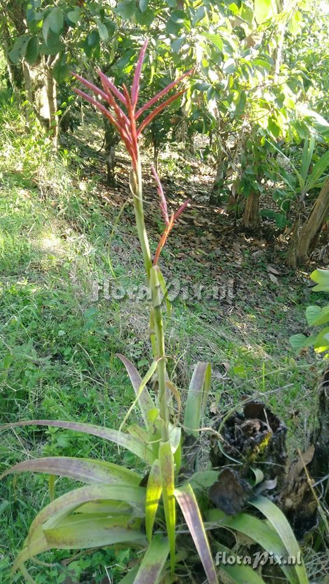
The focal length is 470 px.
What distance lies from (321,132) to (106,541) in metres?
3.43

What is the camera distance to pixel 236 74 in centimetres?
317

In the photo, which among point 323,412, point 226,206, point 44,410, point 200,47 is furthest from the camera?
point 226,206

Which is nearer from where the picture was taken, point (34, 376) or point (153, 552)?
point (153, 552)

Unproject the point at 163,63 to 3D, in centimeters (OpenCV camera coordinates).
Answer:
(-1, -205, 425)

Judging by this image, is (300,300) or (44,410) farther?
(300,300)

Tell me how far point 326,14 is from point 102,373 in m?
5.69

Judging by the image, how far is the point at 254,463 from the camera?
138 cm

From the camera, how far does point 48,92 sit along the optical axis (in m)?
4.61

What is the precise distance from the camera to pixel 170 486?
4.08ft

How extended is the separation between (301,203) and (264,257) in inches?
26.6

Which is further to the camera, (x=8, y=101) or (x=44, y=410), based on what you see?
(x=8, y=101)

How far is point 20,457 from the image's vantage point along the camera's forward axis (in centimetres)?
198

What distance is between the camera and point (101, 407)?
2.29 m

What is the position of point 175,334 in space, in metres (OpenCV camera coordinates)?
(0.07, 0.26, 2.92)

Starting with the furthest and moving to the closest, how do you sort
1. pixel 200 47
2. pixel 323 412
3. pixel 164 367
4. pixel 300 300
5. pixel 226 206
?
pixel 226 206 → pixel 300 300 → pixel 200 47 → pixel 323 412 → pixel 164 367

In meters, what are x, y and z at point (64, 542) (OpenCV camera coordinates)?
(-0.27, 0.67, 1.27)

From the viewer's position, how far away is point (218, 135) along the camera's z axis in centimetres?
440

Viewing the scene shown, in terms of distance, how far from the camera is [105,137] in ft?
16.8

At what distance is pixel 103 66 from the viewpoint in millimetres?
4590

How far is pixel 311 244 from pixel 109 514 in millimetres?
4236

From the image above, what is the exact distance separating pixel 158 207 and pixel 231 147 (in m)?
1.05

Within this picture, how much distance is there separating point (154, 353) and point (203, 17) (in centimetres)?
216
